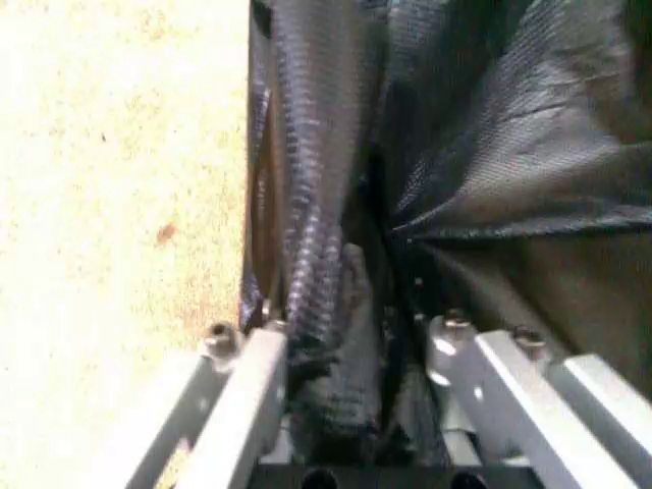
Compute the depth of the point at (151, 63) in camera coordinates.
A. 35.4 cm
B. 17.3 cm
A. 35.4 cm
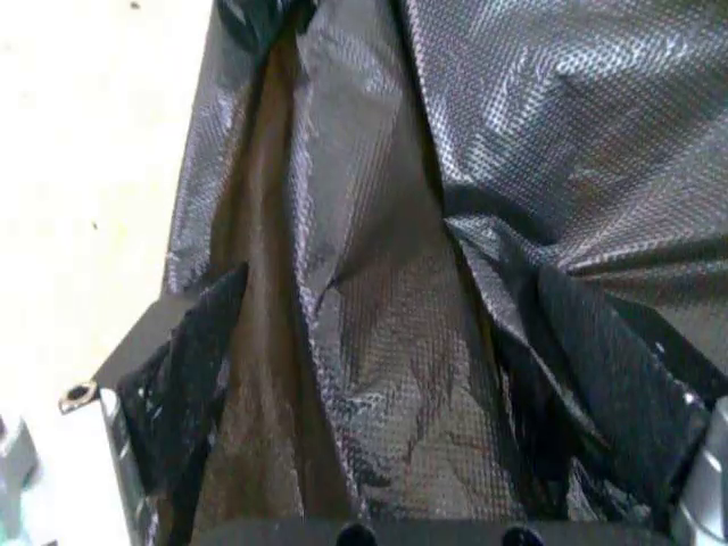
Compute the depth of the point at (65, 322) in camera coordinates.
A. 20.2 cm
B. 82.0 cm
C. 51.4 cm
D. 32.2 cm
D. 32.2 cm
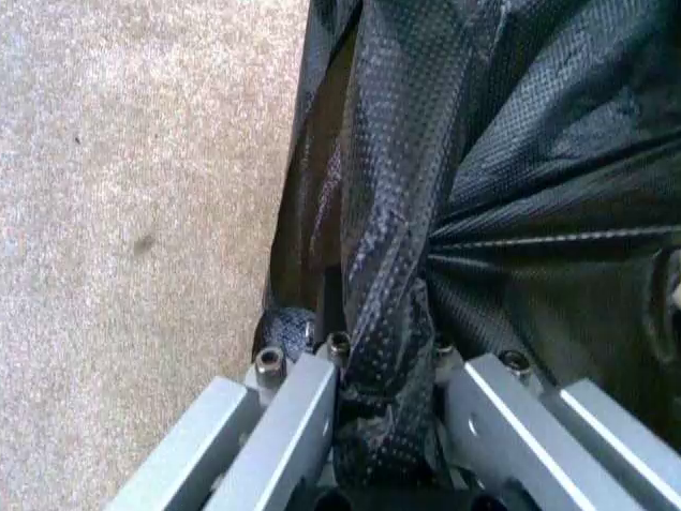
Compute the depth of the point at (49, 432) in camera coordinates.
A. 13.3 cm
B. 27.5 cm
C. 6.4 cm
B. 27.5 cm
